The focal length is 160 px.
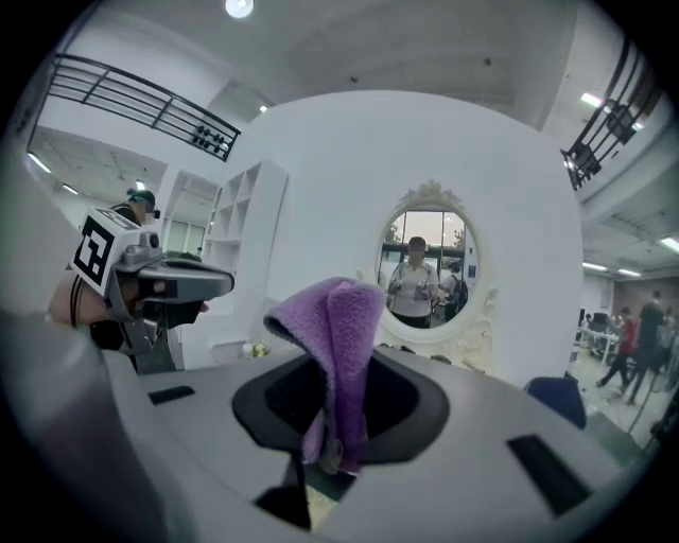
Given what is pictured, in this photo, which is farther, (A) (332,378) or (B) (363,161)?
(B) (363,161)

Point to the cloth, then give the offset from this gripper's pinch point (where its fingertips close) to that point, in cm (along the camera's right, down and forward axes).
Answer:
(334, 351), offset (0.2, -0.2, -1.6)

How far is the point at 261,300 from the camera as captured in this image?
1.138 meters

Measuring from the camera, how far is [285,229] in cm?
112.9

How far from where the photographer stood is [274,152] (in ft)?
4.852

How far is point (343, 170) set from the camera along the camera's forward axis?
3.079 ft

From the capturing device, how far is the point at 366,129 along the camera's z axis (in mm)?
904

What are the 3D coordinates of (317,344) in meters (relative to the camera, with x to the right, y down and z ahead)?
(-0.015, 0.045, 0.088)

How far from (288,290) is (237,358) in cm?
63.6

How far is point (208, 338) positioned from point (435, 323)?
1267mm

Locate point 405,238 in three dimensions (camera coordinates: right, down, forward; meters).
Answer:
(0.295, -0.134, 0.714)

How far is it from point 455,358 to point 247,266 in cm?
129.0

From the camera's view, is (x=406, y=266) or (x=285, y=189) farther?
(x=285, y=189)

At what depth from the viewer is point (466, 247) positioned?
0.573 m

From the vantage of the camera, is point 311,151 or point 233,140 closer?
point 311,151

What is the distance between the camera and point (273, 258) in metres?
1.156

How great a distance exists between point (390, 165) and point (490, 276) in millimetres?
725

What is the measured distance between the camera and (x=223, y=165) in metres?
2.503
